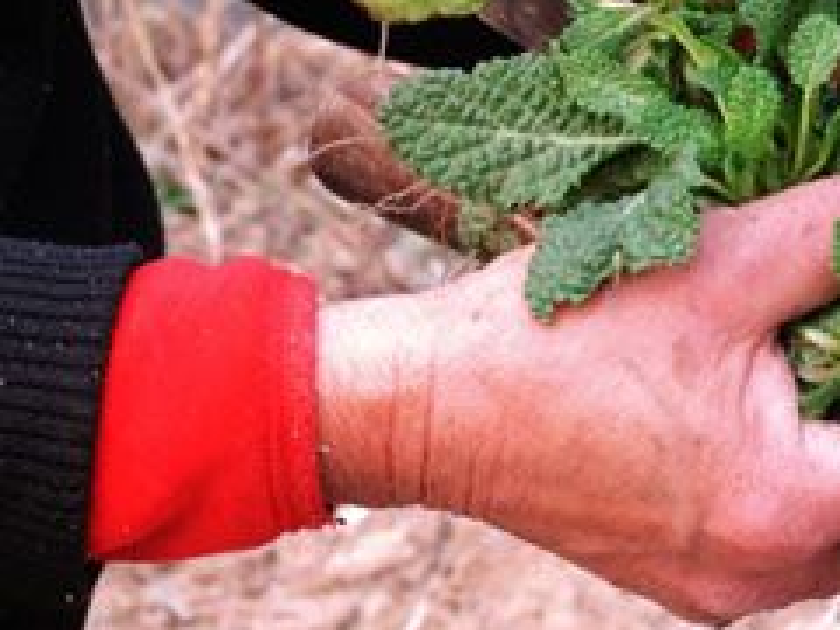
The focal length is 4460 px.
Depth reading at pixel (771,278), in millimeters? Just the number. 1086
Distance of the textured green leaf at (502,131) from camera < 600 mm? Nope.
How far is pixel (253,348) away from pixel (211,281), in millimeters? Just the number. 23
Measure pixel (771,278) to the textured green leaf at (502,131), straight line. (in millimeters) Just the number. 77
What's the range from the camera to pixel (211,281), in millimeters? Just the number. 1129
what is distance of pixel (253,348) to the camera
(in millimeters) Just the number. 1117
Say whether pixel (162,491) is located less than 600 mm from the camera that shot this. Nope.
